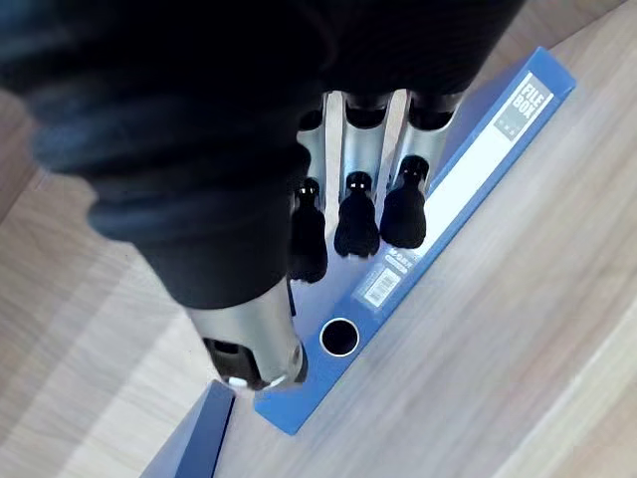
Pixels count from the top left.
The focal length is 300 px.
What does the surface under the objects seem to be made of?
Light wood or wood-look laminate
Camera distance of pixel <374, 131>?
0.126 meters from the camera.
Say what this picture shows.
A robotic hand with black and silver fingers is held over a blue file box on a light wood-grain surface.
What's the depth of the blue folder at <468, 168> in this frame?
About 0.208 meters.
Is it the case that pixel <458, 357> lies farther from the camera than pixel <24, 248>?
No
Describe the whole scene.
A black and silver robotic hand reaches in from the top of the view over a blue file box with a white label on its spine. The box lies at an angle on a pale wood-grain surface. Part of another blue object shows at the bottom edge.
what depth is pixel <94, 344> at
It's about 0.407 meters away.
